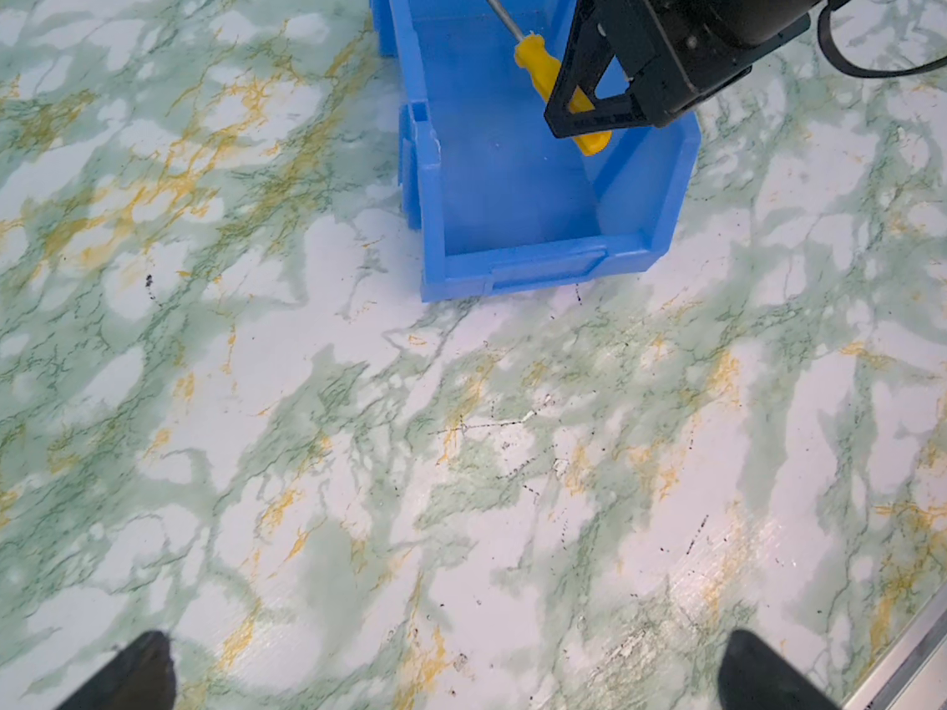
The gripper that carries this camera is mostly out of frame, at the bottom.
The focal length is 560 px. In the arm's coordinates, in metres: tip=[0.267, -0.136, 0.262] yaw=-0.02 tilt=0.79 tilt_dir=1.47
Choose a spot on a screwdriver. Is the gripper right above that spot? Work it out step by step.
Screwdriver: at (534, 58)
Going straight down, the gripper lands at: (396, 578)
Offset right in the picture ≈ 0.064 m
Offset up in the picture ≈ 0.243 m
Picture right, in the arm's axes = (cos(yaw), sin(yaw)) = (cos(-0.02), sin(-0.02)) = (1.000, -0.020)
Picture up, in the arm's axes = (-sin(yaw), cos(yaw)) = (0.020, 1.000)
Move = offset right · picture right + offset up · picture up = 0.064 · (1.000, -0.020) + 0.243 · (0.020, 1.000) = (0.069, 0.242) m
Target = tip + move = (0.267, -0.136) + (0.069, 0.242) = (0.336, 0.106) m
Distance to move = √(0.069² + 0.242²) = 0.252 m
Lined up (within 0.02 m)? 0.252 ≥ 0.02, so no
